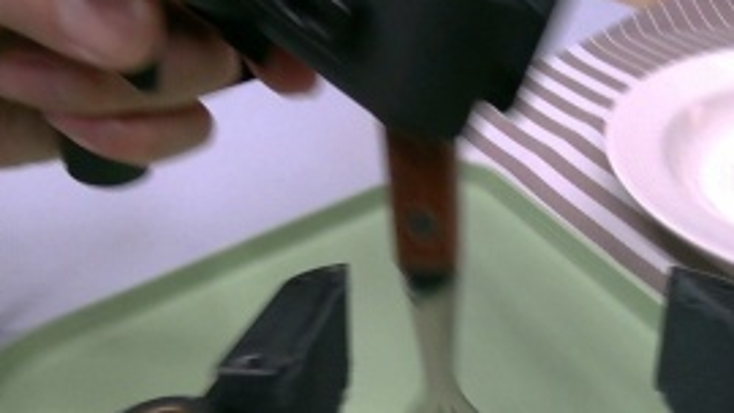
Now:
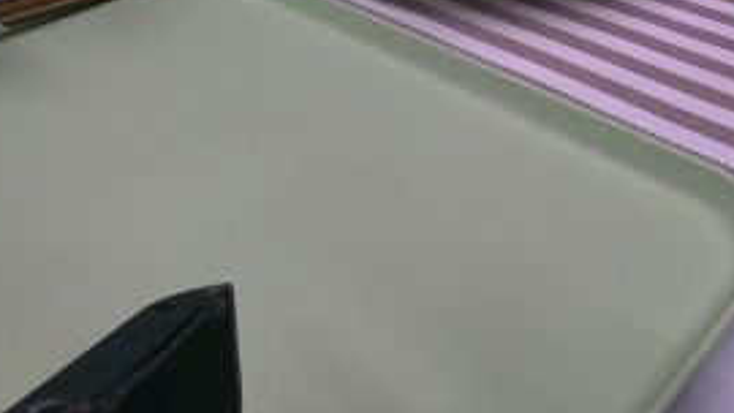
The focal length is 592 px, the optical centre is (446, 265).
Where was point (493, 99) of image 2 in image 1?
out of view
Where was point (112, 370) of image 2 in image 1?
on the gripper
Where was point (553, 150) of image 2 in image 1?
out of view
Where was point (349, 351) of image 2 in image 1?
out of view
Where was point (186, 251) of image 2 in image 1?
out of view
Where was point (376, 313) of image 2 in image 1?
out of view
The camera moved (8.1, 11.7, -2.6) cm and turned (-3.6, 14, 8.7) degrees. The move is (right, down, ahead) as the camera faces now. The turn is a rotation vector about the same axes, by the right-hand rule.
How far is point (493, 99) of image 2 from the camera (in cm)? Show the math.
Match in image 1: out of view, so can't triangulate
Depth ≈ 23.9 cm
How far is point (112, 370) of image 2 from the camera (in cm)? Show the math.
Match in image 1: it moves with the camera, so can't triangulate
Depth ≈ 6.2 cm
